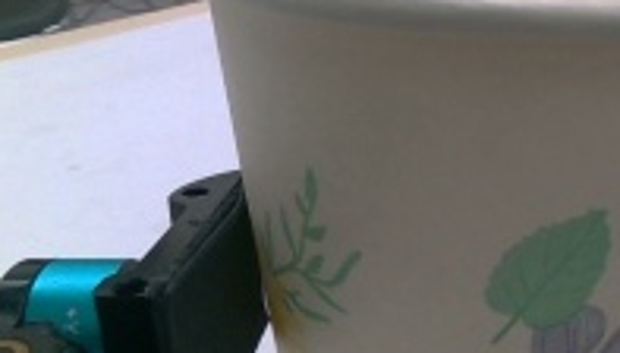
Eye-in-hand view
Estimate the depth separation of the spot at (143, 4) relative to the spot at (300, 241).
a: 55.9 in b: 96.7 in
b

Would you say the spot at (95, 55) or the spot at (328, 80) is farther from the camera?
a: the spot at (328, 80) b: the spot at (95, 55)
b

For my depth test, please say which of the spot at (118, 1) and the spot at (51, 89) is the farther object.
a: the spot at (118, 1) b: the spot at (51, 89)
a

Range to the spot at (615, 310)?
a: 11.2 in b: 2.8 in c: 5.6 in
b

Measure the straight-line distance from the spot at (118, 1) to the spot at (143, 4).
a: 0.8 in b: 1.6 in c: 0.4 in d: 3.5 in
d

